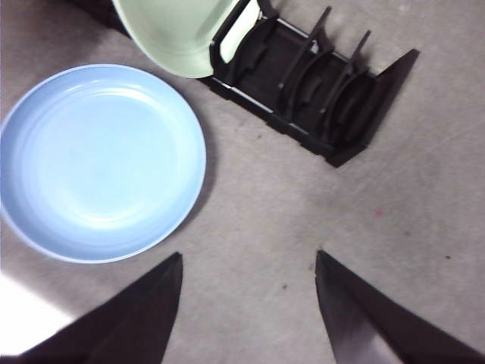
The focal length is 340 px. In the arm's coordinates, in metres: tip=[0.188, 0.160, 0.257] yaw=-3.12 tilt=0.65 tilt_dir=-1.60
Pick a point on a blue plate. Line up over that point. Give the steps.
Blue plate: at (103, 147)
Spot straight below the gripper: (237, 271)
Gap right in the picture ≈ -0.142 m
Gap up in the picture ≈ 0.122 m
Picture right, in the arm's axes = (cos(yaw), sin(yaw)) = (cos(-3.12), sin(-3.12)) = (-1.000, -0.022)
Picture up, in the arm's axes = (-sin(yaw), cos(yaw)) = (0.022, -1.000)
Move = gap right × picture right + gap up × picture up = -0.142 × (-1.000, -0.022) + 0.122 × (0.022, -1.000) = (0.145, -0.119) m
Goal = tip + move = (0.188, 0.160) + (0.145, -0.119) = (0.333, 0.041) m
Length of the move = √(0.145² + (-0.119)²) = 0.188 m
Lined up before the move (within 0.02 m)? 0.188 ≥ 0.02, so no
